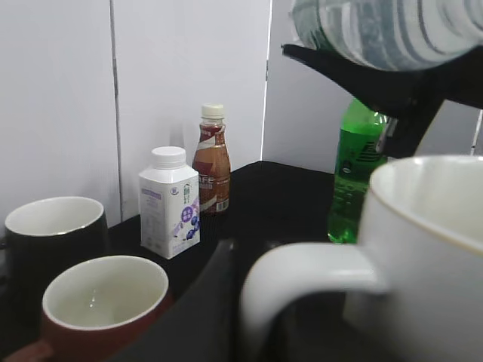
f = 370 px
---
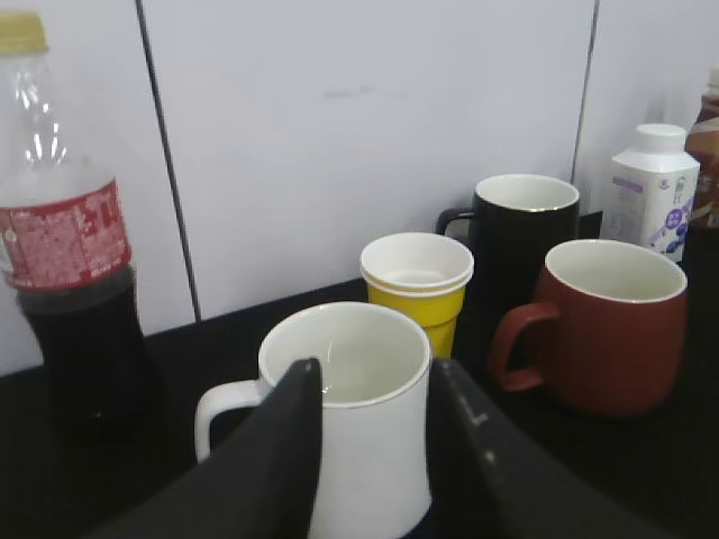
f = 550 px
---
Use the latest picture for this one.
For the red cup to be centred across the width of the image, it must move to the left.
